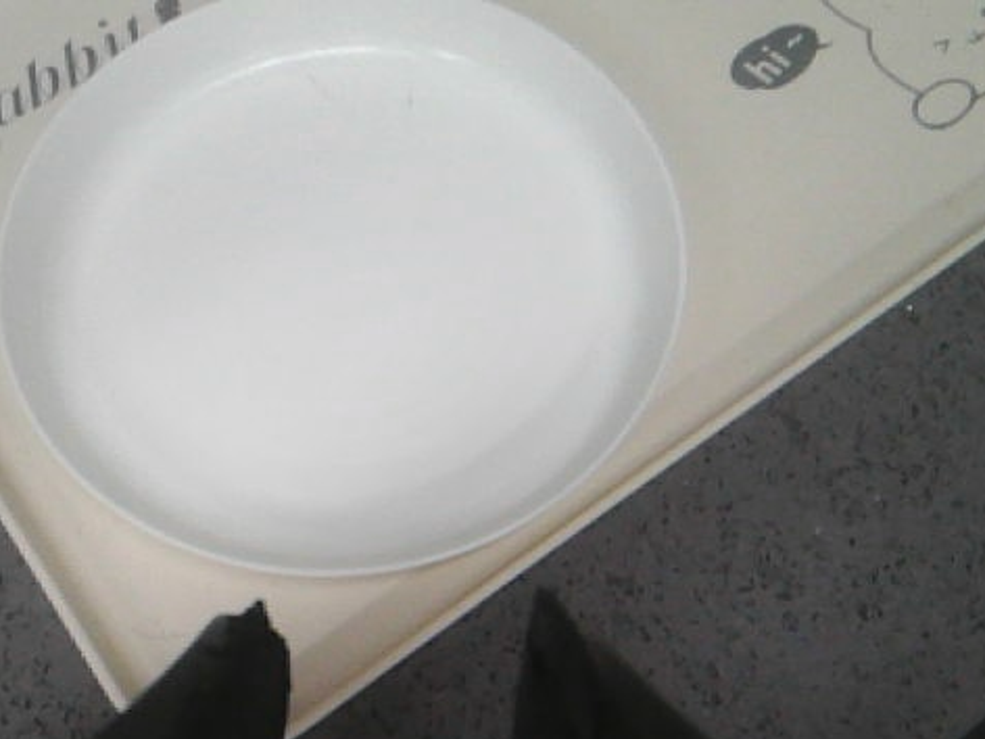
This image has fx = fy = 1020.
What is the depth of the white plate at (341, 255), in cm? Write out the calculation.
Real size ≈ 18.3 cm
Edge pixels: (1, 287), (681, 287)
Apparent size = 681 - 1 = 680 px
Distance = focal length · real size / apparent size = 1020 · 18.3 / 680 = 27.4 cm
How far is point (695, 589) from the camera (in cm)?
26.3
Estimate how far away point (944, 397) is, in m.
0.278
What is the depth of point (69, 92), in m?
0.323
